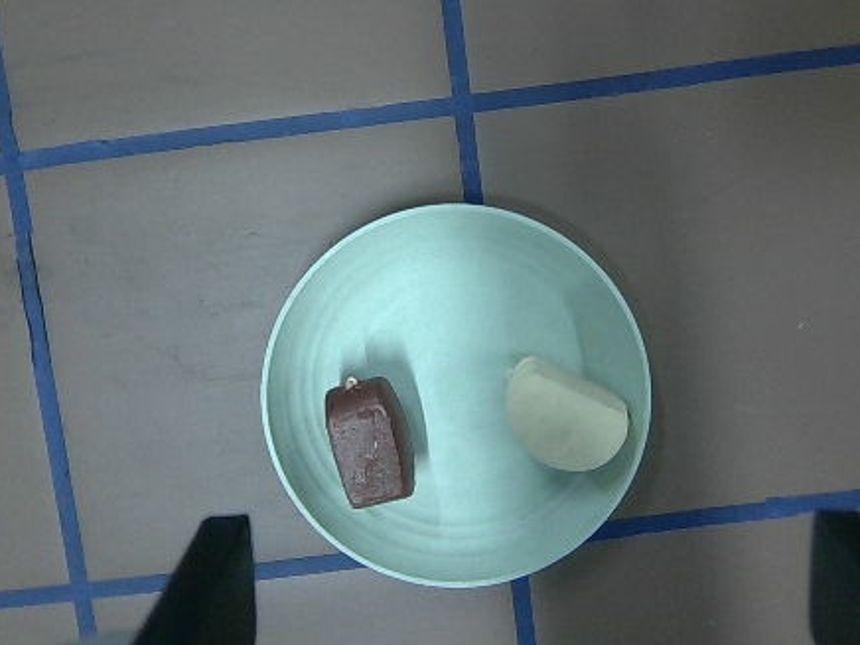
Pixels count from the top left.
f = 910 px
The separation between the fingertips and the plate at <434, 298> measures 325 mm.
